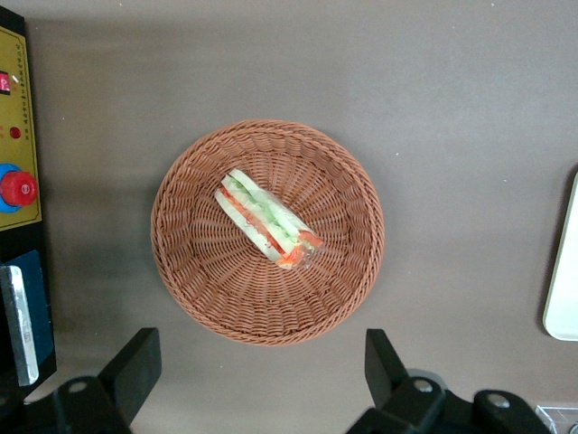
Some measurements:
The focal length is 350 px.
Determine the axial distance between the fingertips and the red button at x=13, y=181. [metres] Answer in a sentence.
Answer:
Only counting the approach direction, the red button at x=13, y=181 is forward of the fingertip plane by 0.248 metres.
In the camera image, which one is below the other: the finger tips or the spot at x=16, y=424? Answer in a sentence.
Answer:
The spot at x=16, y=424 appears below the finger tips in the camera image.
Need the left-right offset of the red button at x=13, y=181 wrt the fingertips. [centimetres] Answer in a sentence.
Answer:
Measured sideways from the fingers, the position of the red button at x=13, y=181 is 30.3 centimetres to the left.
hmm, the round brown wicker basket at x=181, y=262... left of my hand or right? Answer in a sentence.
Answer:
To line up with the round brown wicker basket at x=181, y=262, the gripper must shift left.
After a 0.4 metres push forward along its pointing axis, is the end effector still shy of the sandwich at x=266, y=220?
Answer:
no
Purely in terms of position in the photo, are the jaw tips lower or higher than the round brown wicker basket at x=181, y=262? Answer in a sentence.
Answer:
The jaw tips are lower in the photo.
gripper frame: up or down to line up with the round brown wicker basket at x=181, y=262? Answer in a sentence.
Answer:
To aim directly at the round brown wicker basket at x=181, y=262, the end effector must shift, in its own frame, down.
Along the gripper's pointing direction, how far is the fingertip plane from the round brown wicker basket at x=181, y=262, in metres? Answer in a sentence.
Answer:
The remaining forward travel before the fingers are even with the round brown wicker basket at x=181, y=262 is 0.302 metres.
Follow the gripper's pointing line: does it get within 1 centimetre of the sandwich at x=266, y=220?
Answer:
no
